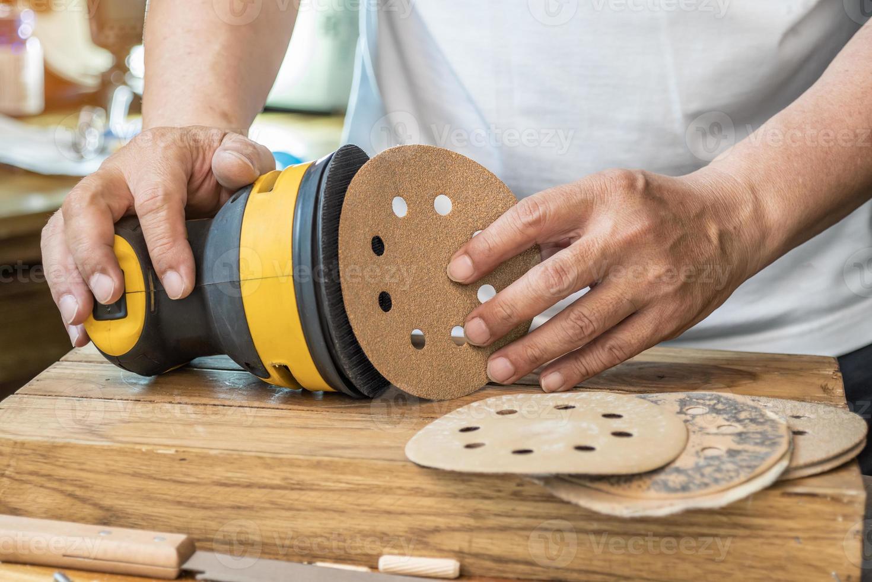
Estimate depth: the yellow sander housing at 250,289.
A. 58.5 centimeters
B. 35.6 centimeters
A
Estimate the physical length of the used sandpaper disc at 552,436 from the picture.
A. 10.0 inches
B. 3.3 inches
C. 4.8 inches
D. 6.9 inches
C
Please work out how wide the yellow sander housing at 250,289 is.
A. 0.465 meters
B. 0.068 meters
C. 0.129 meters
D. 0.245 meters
C
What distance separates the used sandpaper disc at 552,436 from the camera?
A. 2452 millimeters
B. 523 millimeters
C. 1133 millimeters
B
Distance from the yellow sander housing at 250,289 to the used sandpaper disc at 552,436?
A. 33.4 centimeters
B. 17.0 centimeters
B
